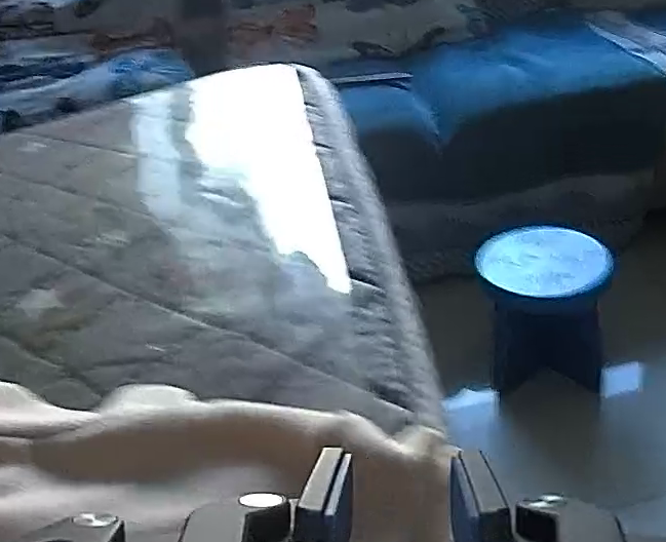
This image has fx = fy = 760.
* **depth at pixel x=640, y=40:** 1.520 metres
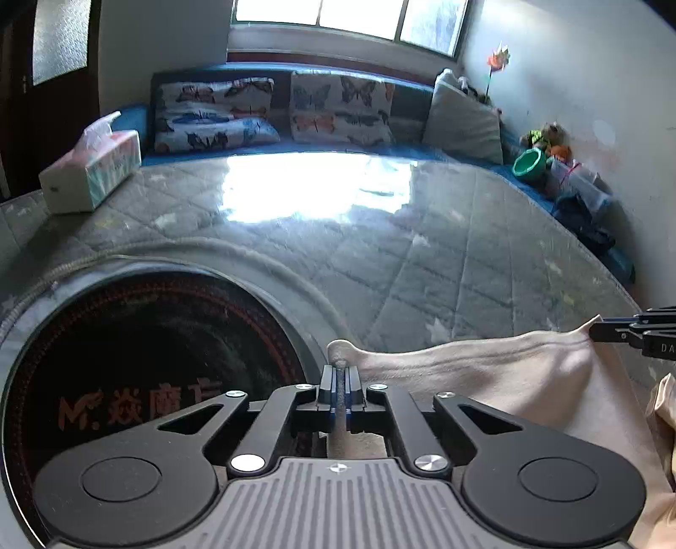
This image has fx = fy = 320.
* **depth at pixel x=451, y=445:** 0.075 metres
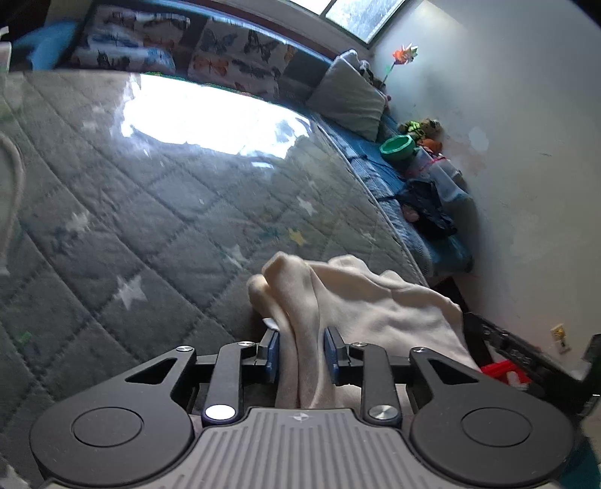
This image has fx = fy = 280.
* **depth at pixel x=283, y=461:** 0.047 metres
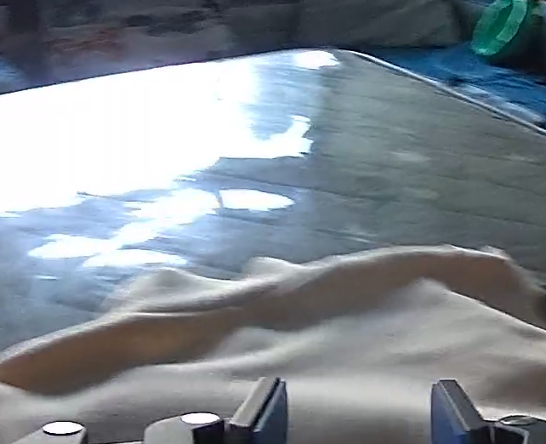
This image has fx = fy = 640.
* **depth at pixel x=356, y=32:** 2.148 metres
